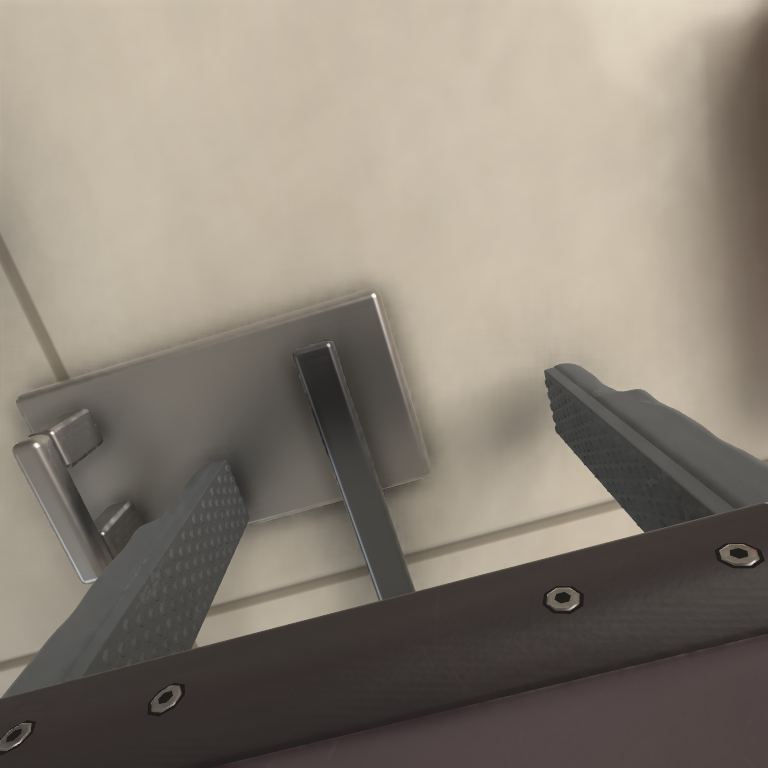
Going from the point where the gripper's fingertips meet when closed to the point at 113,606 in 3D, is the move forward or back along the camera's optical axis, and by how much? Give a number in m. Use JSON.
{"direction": "back", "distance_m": 0.071}

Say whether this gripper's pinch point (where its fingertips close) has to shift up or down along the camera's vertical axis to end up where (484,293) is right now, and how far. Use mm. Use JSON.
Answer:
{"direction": "up", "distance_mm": 52}

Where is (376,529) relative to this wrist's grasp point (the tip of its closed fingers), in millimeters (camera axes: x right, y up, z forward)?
(-5, -29, 1)

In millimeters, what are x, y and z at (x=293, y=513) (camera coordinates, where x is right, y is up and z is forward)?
(-33, -47, 196)

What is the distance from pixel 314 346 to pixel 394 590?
93 mm

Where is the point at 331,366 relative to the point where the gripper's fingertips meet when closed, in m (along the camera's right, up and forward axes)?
(-0.019, 0.027, -0.016)

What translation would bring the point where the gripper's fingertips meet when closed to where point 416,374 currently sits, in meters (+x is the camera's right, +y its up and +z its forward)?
(0.009, 0.025, 0.005)

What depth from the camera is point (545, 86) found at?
16.5 cm

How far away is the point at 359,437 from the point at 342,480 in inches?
0.65

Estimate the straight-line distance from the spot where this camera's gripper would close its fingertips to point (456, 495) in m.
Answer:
0.037

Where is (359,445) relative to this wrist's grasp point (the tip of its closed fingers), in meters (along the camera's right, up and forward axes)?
(-0.011, 0.001, -0.008)

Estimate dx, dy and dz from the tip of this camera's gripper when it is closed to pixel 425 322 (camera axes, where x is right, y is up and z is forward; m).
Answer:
(0.012, 0.043, 0.000)

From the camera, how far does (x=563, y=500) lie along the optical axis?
0.204m

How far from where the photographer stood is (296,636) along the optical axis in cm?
7.1

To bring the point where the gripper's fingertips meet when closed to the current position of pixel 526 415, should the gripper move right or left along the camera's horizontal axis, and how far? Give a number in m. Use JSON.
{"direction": "right", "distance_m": 0.049}

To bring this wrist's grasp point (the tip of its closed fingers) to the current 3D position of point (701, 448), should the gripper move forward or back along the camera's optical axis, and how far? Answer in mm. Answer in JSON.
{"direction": "back", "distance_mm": 79}

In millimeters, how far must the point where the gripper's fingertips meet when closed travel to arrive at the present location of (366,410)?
15

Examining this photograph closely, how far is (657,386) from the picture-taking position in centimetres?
19.2

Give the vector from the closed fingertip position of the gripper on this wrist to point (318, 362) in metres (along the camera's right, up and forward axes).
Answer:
(-0.023, 0.028, -0.016)
